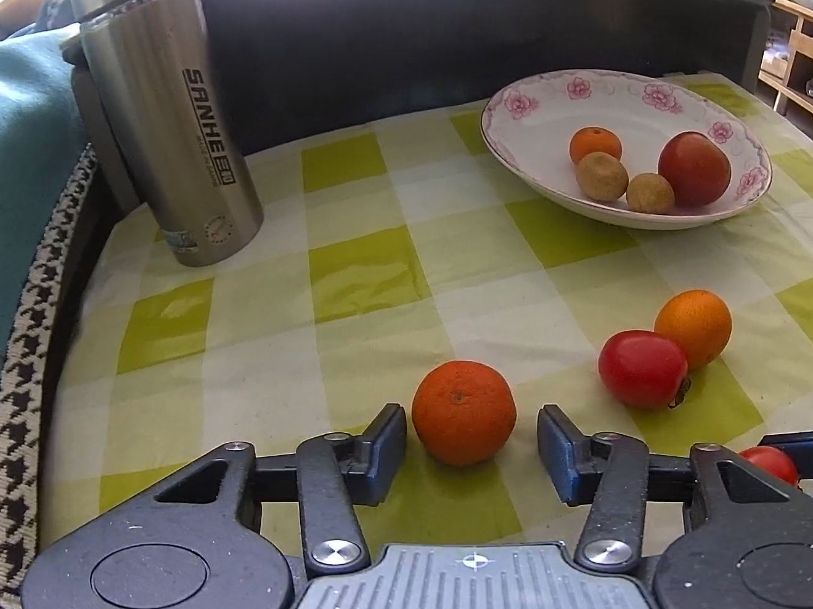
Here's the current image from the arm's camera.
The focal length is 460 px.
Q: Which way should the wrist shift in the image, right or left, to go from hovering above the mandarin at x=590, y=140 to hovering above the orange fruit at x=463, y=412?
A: left
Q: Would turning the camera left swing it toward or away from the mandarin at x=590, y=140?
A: away from
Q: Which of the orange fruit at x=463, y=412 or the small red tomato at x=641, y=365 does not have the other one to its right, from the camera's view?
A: the small red tomato
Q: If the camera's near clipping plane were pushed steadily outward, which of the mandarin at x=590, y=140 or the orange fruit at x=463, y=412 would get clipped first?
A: the orange fruit
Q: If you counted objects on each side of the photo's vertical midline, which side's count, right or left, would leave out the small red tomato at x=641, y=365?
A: left
